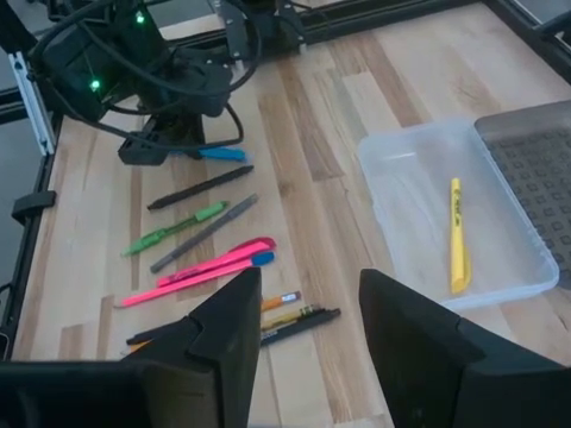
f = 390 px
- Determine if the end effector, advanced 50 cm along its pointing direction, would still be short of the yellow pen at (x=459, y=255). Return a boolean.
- False
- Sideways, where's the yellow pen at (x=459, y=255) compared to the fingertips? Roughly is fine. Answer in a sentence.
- The TCP must translate sideways to align with the yellow pen at (x=459, y=255), by 17 cm right.
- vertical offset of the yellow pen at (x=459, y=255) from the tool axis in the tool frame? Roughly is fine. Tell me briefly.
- It's 11 cm down in the gripper's frame.
